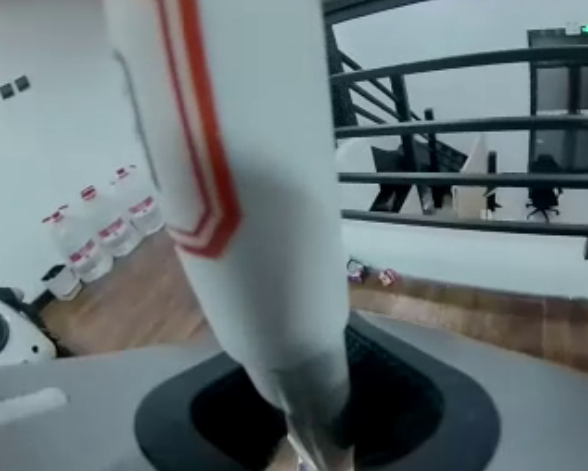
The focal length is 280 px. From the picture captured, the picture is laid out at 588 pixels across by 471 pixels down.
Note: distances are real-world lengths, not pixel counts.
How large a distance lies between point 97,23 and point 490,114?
615.9 centimetres

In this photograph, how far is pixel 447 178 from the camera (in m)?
0.78

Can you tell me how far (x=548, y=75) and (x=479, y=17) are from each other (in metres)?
1.87

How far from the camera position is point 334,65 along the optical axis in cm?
171.5

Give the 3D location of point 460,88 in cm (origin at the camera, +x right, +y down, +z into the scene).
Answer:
(320.3, -274.4, 433.6)

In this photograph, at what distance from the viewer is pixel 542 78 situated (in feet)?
12.11

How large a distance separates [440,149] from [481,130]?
4979mm

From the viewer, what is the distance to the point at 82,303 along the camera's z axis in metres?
1.66

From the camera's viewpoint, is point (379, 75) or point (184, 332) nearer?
point (379, 75)

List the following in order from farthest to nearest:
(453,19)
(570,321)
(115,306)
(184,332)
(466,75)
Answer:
(466,75)
(453,19)
(115,306)
(184,332)
(570,321)

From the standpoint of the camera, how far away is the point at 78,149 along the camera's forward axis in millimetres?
1777

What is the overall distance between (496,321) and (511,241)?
11.24 inches

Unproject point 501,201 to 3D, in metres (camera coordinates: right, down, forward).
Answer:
(3.896, -0.508, 4.473)

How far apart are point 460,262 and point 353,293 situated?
0.42 m

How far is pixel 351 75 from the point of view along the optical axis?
2.395 feet

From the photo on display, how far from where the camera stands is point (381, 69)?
0.67 meters

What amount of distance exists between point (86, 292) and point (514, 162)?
6852mm

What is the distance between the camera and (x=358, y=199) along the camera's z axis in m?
2.09

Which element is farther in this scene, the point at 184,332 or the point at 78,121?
the point at 78,121

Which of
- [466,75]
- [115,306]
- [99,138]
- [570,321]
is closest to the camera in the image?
[570,321]

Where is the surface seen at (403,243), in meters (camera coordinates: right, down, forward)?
(0.418, 0.041, 1.044)

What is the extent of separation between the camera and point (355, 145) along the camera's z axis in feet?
6.51

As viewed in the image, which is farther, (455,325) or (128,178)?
(128,178)
